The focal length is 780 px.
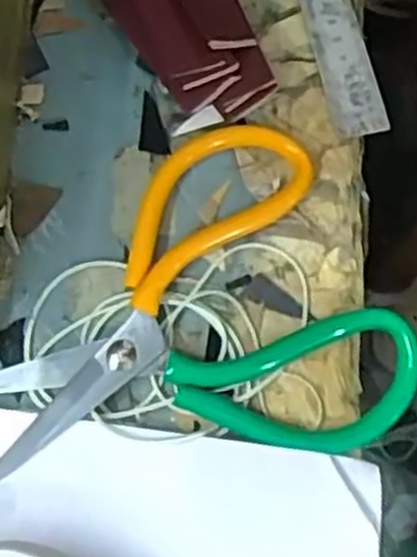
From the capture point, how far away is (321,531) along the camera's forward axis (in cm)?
32.0

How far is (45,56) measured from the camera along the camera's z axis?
0.356 metres

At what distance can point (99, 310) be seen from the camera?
0.336 metres

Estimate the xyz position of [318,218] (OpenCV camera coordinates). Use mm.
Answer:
(49, -28, 354)

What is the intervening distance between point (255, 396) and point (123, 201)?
0.100 meters

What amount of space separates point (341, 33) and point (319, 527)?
21.6 cm

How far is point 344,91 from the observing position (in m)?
0.363

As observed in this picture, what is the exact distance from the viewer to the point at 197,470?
12.64 inches

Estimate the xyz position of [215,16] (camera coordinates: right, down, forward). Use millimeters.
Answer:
(3, -117, 337)

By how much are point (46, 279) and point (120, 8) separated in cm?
12.9

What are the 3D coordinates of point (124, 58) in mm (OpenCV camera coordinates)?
(-40, -104, 358)

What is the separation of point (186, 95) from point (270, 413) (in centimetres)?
13.8

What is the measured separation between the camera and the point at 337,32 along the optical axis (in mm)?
368

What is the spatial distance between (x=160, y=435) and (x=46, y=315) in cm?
6.8

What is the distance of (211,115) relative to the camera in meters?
0.355

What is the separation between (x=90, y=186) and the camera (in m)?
0.347

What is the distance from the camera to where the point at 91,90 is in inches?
13.96

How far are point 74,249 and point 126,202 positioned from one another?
0.104 ft
